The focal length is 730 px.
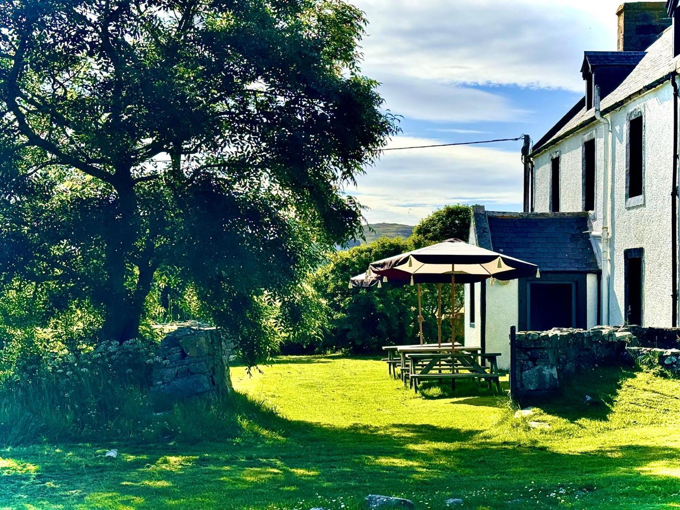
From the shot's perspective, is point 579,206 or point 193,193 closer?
point 193,193

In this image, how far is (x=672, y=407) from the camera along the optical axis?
11141 mm

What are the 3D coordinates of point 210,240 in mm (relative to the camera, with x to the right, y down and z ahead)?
(-2179, -238, 12320)

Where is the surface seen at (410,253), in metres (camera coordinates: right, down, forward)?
(1.45, -0.03, 14.94)

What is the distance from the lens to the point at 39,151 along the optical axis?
13688 millimetres

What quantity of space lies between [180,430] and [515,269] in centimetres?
735

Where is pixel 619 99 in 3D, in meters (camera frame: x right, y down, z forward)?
(6.98, -3.87, 18.19)

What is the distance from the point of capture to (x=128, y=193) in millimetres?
13281

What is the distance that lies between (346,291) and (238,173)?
1636 centimetres

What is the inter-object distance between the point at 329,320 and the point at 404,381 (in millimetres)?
11175

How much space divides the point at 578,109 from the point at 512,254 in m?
7.66

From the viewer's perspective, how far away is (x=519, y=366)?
12.2 meters

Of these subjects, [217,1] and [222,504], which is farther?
[217,1]

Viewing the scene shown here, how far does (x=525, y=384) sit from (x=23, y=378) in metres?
8.27

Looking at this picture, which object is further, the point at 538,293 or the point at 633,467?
the point at 538,293

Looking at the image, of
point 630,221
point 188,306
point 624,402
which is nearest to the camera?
point 624,402

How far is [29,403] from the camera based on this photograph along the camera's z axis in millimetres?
11422

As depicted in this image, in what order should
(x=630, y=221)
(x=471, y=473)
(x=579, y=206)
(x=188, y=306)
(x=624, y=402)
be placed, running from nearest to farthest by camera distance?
(x=471, y=473)
(x=624, y=402)
(x=188, y=306)
(x=630, y=221)
(x=579, y=206)

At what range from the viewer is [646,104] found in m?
17.2

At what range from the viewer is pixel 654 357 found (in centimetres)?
1258

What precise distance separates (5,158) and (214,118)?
3461mm

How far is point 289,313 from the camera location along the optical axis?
45.3 feet

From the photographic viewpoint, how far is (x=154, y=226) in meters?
12.6
